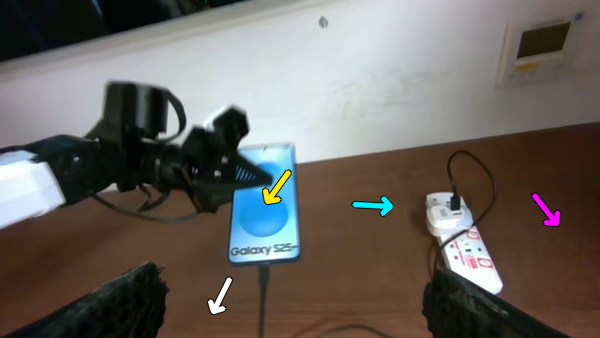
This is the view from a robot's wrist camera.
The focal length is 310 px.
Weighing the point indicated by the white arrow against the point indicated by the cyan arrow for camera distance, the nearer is the point indicated by the white arrow.
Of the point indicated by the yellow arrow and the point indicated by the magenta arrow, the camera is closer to the point indicated by the yellow arrow.
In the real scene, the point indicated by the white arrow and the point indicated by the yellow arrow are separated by 31.5cm, point to point.
